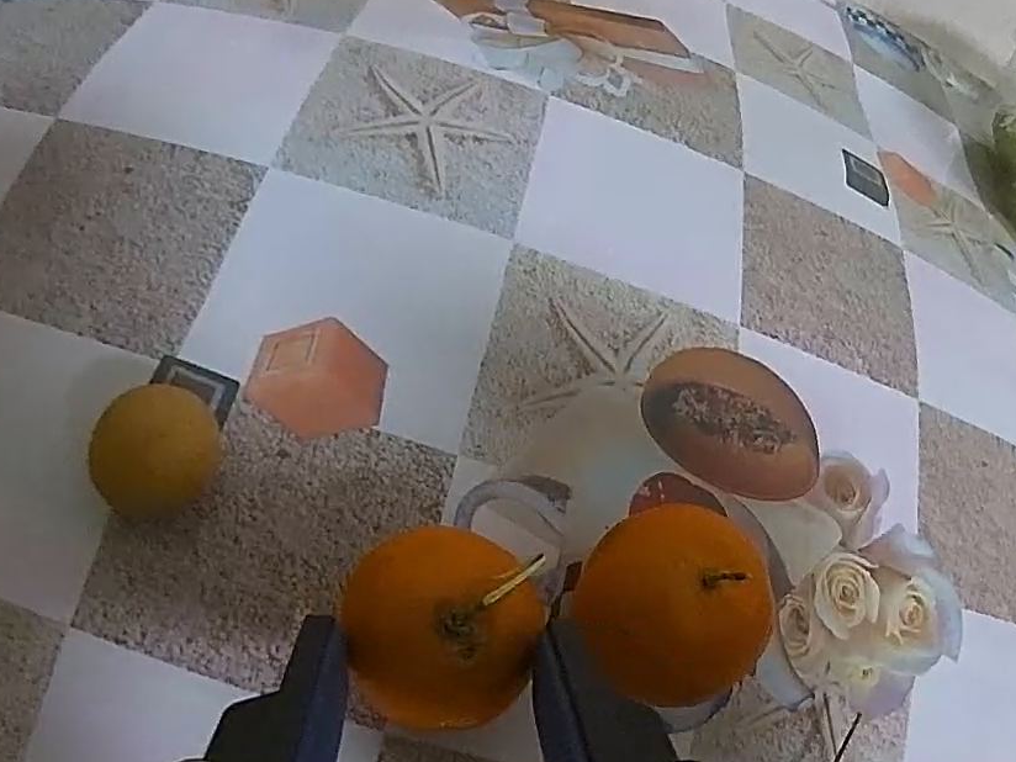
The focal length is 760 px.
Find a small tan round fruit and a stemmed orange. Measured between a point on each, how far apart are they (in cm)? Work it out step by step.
Small tan round fruit: pixel (157, 449), depth: about 13.4 cm
Stemmed orange: pixel (438, 625), depth: about 12.0 cm
Difference across the image: about 5.9 cm
Depth difference = 13.4 - 12.0 = 1.4 cm
Straight-line distance = sqrt(difference across the image^2 + depth difference^2) = sqrt(5.9^2 + 1.4^2) = 6.1 cm
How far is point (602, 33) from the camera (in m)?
0.24
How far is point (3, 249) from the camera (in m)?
0.17
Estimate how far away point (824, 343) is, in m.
0.20
